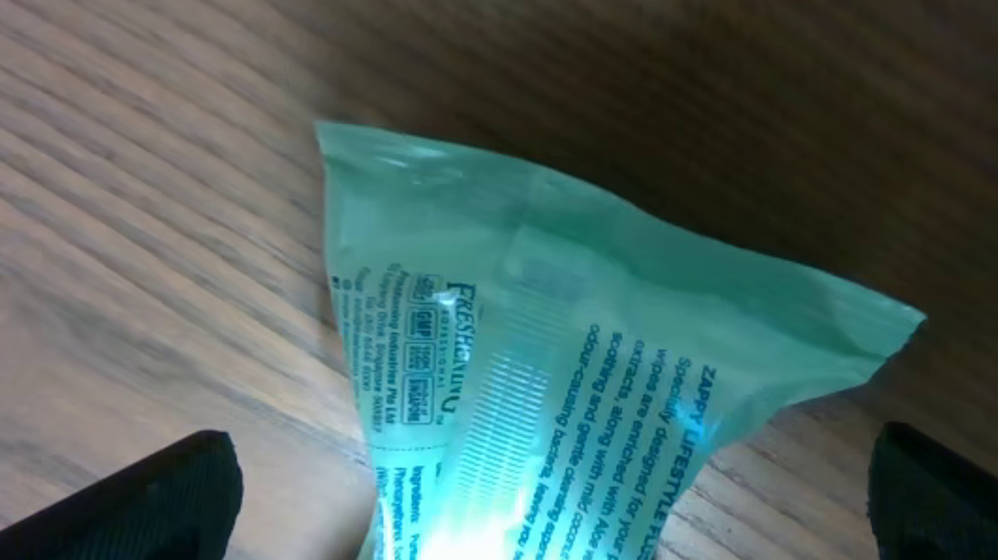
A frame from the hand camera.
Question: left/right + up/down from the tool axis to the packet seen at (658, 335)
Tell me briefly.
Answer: Approximately 0.7 inches right and 1.0 inches up.

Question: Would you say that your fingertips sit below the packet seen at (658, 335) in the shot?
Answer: Yes.

